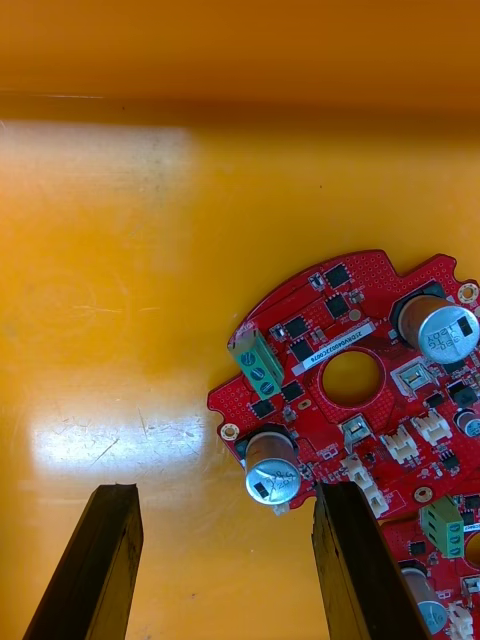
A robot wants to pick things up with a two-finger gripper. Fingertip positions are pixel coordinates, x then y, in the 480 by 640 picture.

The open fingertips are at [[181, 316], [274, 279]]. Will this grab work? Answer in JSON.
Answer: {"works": false, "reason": "misses"}

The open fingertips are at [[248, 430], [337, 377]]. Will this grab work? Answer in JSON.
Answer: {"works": false, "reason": "slips"}

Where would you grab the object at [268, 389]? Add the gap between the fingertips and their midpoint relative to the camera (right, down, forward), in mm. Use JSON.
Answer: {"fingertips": [[215, 386], [305, 329]], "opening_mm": 32, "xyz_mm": [9, 15, 119]}

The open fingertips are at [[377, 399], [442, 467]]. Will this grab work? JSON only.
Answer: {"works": true}

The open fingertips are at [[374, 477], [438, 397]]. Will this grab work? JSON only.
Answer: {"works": false, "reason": "blocked"}

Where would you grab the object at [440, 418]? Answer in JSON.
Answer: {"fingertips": [[391, 398], [433, 463]]}

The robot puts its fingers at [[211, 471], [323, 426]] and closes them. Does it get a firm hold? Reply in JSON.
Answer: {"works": true}

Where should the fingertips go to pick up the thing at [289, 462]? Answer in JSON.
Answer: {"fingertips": [[210, 460], [331, 452]]}

